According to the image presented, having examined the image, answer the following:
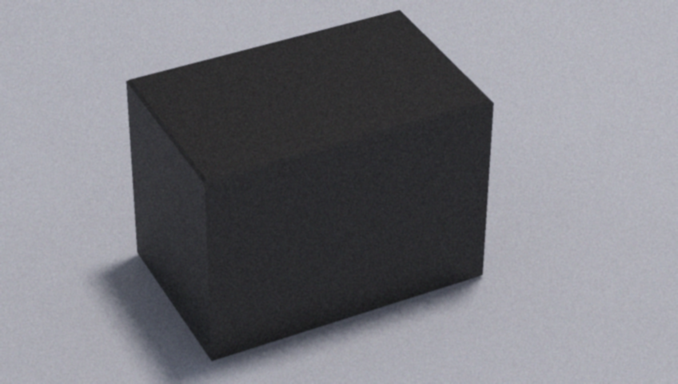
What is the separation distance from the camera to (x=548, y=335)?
51.5 cm

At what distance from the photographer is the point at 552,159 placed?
22.74 inches

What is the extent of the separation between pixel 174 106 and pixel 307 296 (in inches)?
2.29

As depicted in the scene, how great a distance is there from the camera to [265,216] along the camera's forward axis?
19.17 inches

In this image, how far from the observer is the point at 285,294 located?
504 mm

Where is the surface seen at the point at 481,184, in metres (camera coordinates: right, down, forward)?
(0.036, -0.002, 0.515)

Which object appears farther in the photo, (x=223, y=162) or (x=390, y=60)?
(x=390, y=60)

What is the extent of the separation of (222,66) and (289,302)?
6.2 centimetres

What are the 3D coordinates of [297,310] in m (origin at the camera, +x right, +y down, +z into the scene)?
(-0.011, 0.030, 0.509)

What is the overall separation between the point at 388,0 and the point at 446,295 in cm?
14.9

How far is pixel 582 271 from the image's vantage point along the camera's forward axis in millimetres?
536

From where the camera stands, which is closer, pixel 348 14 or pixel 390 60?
pixel 390 60

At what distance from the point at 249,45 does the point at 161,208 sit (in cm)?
12.8

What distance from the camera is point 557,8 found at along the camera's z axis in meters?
0.645

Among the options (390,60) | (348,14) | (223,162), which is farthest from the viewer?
(348,14)

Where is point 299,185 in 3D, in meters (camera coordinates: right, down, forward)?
(-0.009, -0.002, 0.486)

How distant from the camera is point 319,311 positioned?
513mm

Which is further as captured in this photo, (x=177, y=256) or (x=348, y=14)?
(x=348, y=14)

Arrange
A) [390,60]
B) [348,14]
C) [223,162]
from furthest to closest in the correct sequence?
[348,14] → [390,60] → [223,162]

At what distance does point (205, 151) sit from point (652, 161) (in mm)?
154

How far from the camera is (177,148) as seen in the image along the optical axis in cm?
48.4

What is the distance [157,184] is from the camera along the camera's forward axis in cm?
50.6

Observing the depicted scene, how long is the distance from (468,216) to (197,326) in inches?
2.95
